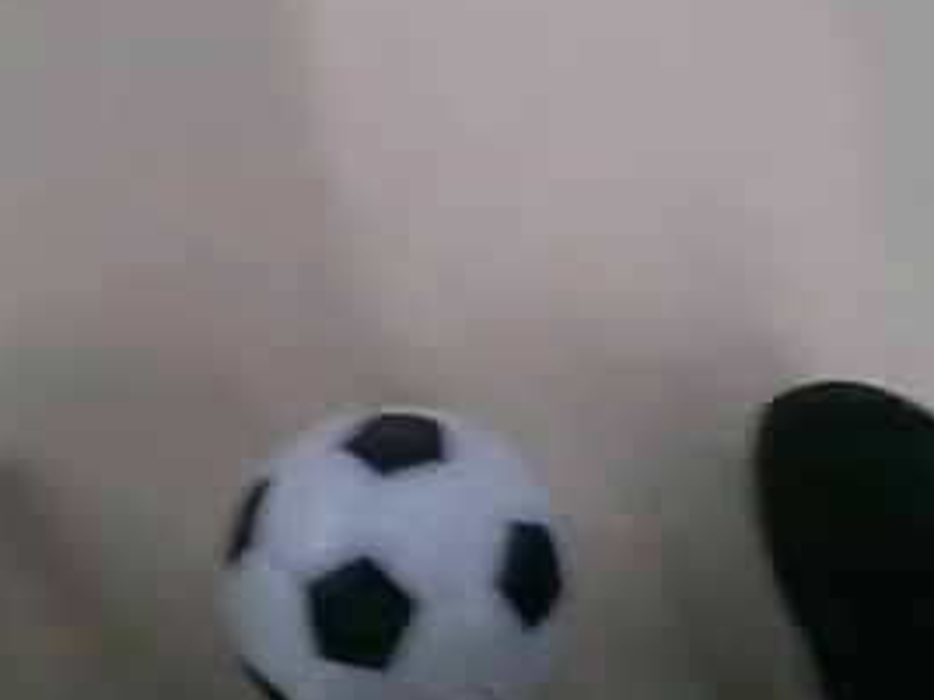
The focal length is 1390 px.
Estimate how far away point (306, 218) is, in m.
0.117
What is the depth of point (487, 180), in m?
0.120
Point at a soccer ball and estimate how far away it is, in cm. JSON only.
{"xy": [390, 572], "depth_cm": 8.5}
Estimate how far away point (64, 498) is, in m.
0.104
